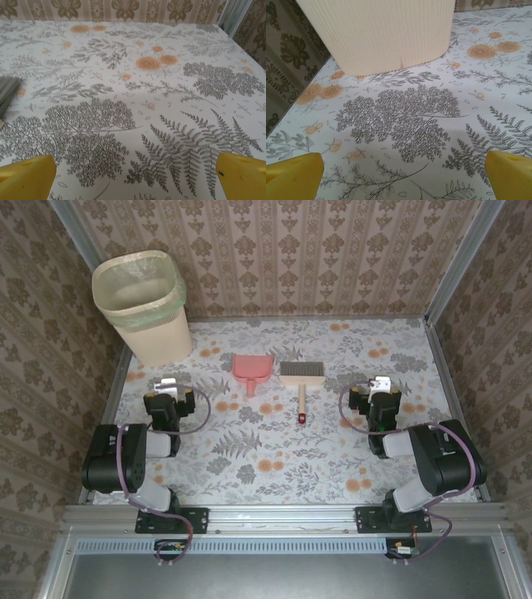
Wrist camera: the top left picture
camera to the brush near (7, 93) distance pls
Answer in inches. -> Depth: 8.0 inches.
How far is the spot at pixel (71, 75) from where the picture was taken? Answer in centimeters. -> Looks like 24.4 centimeters.
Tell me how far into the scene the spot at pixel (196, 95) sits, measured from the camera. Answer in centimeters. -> The depth is 23.4 centimeters.
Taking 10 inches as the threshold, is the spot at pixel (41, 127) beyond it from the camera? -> No
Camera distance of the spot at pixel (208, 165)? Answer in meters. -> Roughly 0.165 meters from the viewpoint.
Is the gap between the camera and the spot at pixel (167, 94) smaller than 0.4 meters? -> Yes
